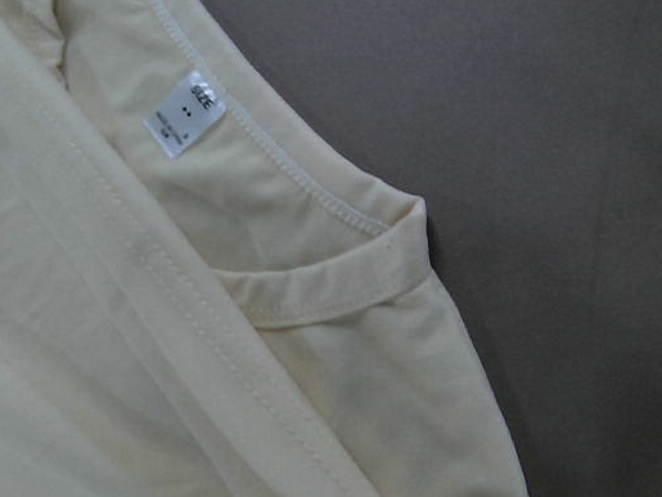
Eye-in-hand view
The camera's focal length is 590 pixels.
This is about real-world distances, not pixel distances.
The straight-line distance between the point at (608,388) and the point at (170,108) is 162 mm.
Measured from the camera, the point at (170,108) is 205 mm away.
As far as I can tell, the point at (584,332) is 162 mm from the camera.
